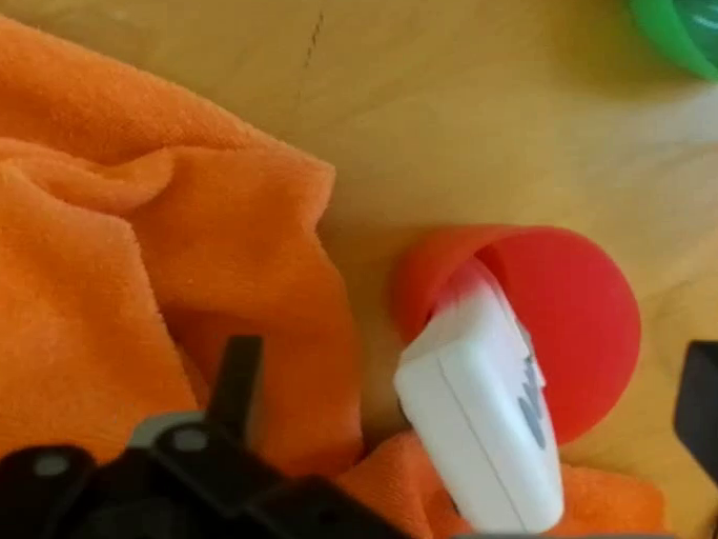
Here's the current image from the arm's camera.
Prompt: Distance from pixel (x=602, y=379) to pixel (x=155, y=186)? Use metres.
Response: roughly 0.167 metres

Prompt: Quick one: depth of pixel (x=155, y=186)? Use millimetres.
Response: 272 millimetres.

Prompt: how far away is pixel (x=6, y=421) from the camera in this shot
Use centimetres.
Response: That's 19.7 centimetres.

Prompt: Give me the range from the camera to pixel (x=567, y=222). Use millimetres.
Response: 337 millimetres.

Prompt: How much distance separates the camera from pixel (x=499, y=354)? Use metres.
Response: Maybe 0.210 metres.

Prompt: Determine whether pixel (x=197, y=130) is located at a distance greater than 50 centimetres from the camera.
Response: no

